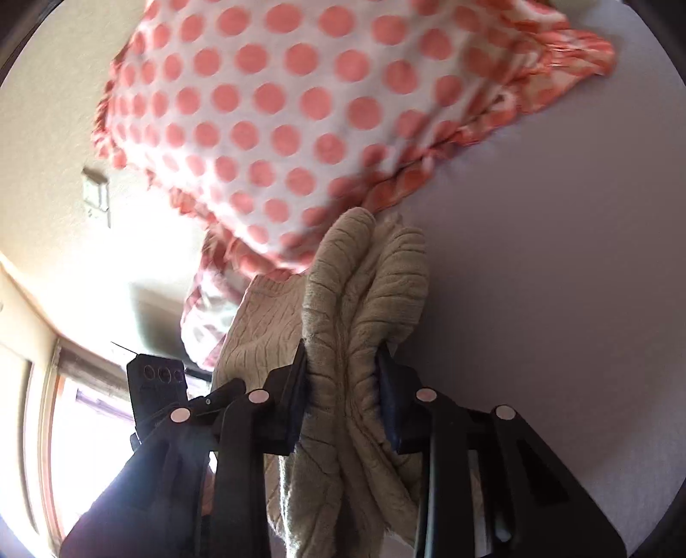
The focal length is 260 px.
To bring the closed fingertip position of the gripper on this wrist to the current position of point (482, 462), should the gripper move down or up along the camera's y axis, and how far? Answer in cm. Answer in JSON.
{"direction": "down", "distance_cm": 2.1}

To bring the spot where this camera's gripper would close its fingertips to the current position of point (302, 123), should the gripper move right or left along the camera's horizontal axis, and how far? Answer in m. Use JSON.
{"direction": "left", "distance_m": 0.032}

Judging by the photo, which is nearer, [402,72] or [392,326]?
[392,326]

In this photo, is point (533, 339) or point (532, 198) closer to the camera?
point (533, 339)

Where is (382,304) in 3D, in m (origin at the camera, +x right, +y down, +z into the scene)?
(0.018, 0.011, 0.112)

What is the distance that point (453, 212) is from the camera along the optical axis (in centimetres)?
17.5

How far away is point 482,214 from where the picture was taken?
0.497 ft

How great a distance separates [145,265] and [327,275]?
0.682 m

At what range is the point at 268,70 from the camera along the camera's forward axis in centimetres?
15.3

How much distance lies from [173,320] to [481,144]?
40.06 inches

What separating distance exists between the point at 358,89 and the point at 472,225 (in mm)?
132

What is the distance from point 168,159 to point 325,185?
17.9 centimetres

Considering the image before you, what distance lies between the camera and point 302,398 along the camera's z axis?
0.091m

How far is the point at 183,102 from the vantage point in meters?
0.169

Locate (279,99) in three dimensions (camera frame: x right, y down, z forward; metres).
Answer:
(-0.049, -0.145, 0.173)

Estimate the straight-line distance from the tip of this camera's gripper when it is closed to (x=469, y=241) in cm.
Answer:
10.6

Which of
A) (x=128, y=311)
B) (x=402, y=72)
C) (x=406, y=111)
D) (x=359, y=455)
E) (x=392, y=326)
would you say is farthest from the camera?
(x=128, y=311)

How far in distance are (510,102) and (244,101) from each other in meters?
0.218

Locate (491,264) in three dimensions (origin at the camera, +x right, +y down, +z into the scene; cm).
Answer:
(8.7, -0.9, 13.6)

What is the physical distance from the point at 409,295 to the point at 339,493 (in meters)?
0.092

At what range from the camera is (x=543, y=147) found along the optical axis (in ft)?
0.389

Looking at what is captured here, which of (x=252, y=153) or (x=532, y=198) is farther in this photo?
(x=252, y=153)

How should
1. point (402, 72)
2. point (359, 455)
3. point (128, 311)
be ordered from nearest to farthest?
point (359, 455)
point (402, 72)
point (128, 311)

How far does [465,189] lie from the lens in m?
0.172

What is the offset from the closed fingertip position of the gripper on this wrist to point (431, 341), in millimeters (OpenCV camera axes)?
(54, 1, 24)

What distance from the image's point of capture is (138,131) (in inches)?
7.56

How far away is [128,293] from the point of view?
0.692 meters
